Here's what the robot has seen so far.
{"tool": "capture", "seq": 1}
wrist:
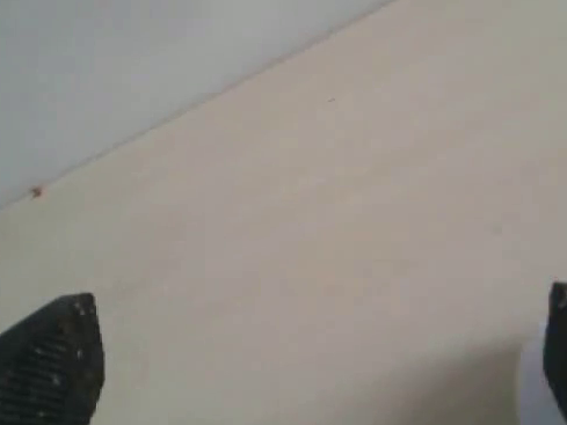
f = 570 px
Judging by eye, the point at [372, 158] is 26.7 centimetres from the camera.
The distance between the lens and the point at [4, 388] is 8.6 centimetres.
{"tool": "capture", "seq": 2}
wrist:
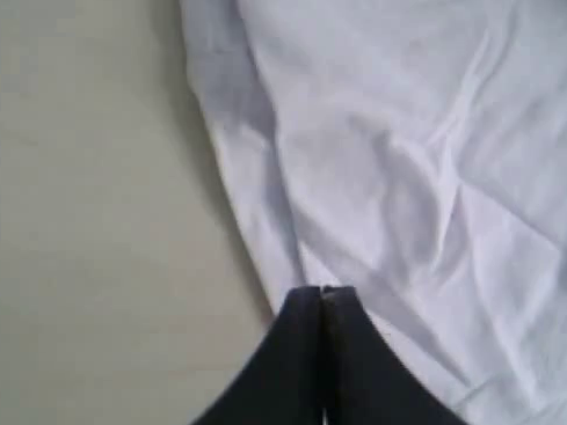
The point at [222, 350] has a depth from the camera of 18.8 centimetres.
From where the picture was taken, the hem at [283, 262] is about 18.5 centimetres away.
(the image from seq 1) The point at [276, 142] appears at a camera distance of 29.7 centimetres.
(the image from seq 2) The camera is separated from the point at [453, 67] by 18.3 centimetres.
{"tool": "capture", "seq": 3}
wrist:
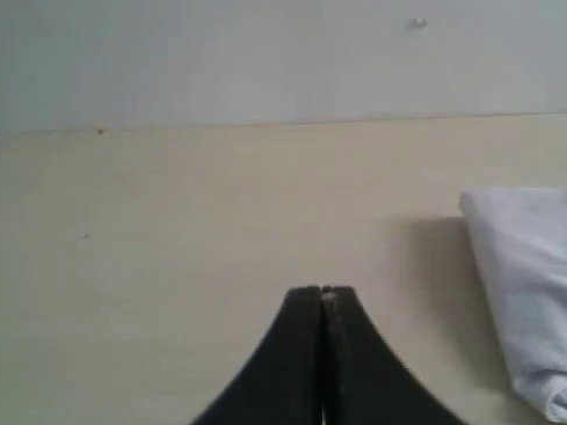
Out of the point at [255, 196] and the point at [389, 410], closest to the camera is the point at [389, 410].
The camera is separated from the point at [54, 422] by 39.9 centimetres.
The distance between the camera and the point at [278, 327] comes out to 9.9 centimetres.
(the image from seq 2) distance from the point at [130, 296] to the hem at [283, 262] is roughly 4.7 centimetres
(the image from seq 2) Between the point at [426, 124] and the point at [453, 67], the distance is 2.1 centimetres.
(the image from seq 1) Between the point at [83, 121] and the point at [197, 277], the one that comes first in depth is the point at [197, 277].
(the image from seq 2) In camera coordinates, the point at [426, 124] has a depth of 18.7 centimetres.
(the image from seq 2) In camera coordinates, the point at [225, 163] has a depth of 16.5 centimetres.
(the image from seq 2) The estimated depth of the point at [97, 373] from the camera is 17.5 centimetres.
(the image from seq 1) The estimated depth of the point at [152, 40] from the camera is 29.8 centimetres.
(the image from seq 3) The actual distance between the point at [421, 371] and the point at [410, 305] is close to 6.3 centimetres.
